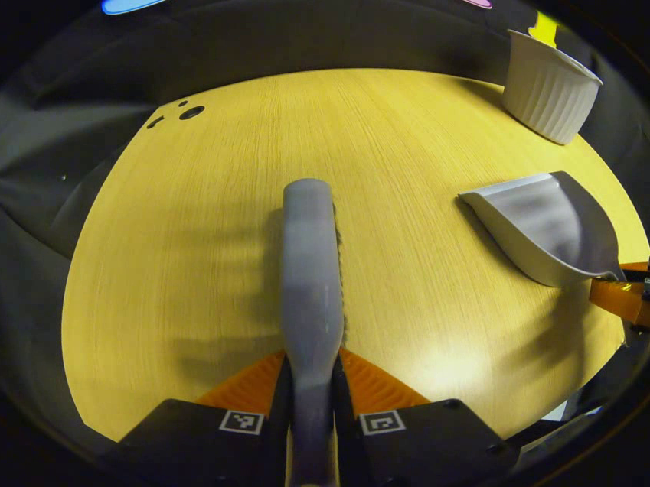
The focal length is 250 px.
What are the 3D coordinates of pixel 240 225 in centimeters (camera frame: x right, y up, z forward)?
(-7.5, 1.8, 20.8)

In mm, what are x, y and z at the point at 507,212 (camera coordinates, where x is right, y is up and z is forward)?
(184, 35, 194)

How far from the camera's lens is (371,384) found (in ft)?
0.31

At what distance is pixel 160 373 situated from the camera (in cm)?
14.2

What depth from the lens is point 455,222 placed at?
0.20 meters

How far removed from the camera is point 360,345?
15.3 centimetres

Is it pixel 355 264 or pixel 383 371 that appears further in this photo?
pixel 355 264

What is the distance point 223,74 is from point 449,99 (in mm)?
463

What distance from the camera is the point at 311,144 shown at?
259mm

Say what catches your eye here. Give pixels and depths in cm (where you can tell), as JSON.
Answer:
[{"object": "grey dustpan", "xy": [547, 226]}, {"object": "pale wood worktop", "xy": [191, 267], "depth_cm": 18.9}, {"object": "white ribbed garbage bin", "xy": [548, 87]}, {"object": "small grey broom", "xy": [310, 267], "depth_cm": 12.7}]

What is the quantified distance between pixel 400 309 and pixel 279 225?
123 millimetres

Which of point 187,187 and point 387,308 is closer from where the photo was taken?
point 387,308

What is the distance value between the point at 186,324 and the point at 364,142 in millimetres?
275

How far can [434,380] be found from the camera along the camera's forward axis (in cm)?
13.5

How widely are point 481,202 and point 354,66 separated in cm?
46.7

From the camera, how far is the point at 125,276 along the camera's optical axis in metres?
0.19

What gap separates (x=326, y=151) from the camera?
0.25 m

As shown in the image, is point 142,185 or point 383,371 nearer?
point 383,371
